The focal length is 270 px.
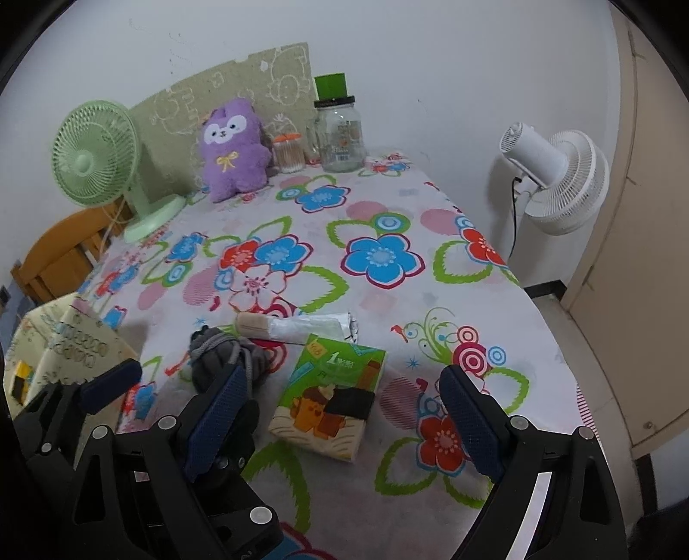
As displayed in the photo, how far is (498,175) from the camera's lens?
23.96 inches

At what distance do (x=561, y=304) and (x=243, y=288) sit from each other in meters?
1.396

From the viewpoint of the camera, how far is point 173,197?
49.3cm

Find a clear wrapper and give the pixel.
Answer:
[297, 325]

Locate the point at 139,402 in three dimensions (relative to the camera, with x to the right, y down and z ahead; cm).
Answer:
(-18.4, 9.7, 17.3)

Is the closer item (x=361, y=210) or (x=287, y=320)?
(x=287, y=320)

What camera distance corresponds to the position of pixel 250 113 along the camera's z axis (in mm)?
416

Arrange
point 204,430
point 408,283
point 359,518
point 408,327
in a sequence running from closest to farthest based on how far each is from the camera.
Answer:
point 204,430, point 359,518, point 408,327, point 408,283

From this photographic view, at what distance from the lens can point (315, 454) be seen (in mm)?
142

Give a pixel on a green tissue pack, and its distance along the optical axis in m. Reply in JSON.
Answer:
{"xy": [332, 396], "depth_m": 0.143}

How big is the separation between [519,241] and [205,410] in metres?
1.019

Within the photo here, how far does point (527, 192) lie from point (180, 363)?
71.2cm

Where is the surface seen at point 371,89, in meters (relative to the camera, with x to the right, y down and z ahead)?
(0.064, -0.447, 0.448)

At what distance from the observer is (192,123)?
17.32 inches

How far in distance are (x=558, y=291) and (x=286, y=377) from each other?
139.9cm

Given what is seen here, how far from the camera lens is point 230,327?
223 mm

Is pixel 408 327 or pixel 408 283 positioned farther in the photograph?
pixel 408 283

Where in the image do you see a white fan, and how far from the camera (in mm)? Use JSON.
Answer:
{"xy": [556, 177], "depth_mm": 407}

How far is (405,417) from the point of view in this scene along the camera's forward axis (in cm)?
15.1

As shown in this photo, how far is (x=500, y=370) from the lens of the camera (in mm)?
160
